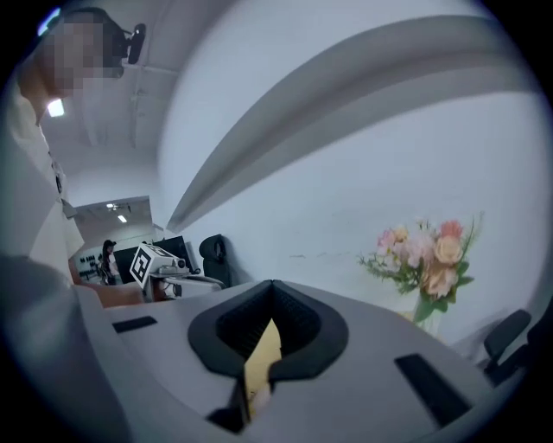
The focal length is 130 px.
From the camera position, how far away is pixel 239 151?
0.542 metres

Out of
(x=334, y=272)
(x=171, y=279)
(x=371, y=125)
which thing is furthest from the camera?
(x=334, y=272)

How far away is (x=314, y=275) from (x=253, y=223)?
0.366 meters

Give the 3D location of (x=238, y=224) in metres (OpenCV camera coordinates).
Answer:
(-0.217, 0.027, 0.718)

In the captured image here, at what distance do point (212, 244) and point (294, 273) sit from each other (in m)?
0.550

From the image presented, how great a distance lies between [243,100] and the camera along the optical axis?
316 millimetres

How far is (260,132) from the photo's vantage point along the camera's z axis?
0.450 metres

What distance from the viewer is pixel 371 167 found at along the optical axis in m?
0.302

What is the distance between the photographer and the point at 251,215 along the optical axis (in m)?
0.631

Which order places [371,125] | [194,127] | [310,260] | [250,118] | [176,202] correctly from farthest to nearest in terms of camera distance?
[176,202] > [194,127] > [310,260] > [250,118] > [371,125]

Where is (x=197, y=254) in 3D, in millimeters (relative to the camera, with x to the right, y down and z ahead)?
(-905, 401, 1338)

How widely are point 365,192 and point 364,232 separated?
117mm

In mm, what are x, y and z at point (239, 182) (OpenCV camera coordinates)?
(-189, -193, 643)

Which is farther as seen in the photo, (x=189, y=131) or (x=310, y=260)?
(x=189, y=131)

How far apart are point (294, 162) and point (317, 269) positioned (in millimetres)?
406

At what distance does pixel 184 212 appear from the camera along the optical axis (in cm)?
129.3

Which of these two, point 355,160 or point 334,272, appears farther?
point 334,272

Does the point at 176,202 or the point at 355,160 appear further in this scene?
the point at 176,202

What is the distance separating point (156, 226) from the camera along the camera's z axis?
6.485 ft

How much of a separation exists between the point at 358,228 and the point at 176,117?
5.043 feet

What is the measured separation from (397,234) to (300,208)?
1.062 feet

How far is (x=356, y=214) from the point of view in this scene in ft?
1.161

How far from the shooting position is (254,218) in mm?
626
